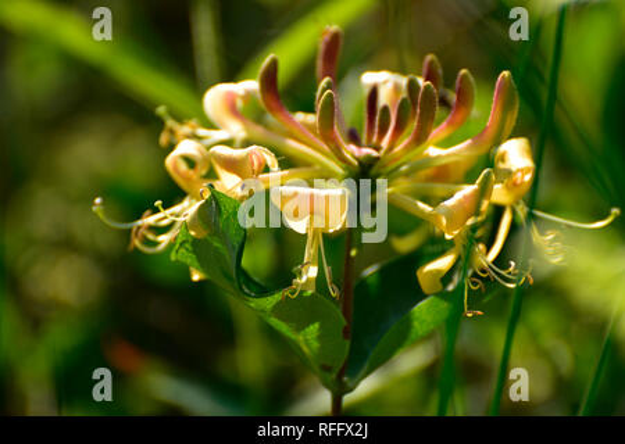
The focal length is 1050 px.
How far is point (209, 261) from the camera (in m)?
0.135
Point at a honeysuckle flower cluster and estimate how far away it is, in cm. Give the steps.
Location: (356, 153)
Opposite edges: (97, 199), (614, 211)
Size in pixels = sqrt((614 - 97)^2 + (211 - 199)^2) = 517 px
Actual size ≈ 7.2 cm
Depth = focal length * actual size / size in pixels = 1050 * 7.2 / 517 = 14.6 cm
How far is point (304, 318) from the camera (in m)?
0.136
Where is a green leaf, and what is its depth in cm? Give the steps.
Location: (278, 311)
Opposite edges: (185, 225), (340, 364)
Size in pixels = sqrt((340 - 185)^2 + (364 - 225)^2) = 208 px
Actual size ≈ 2.7 cm
Depth = focal length * actual size / size in pixels = 1050 * 2.7 / 208 = 13.6 cm
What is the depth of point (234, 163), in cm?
13.3
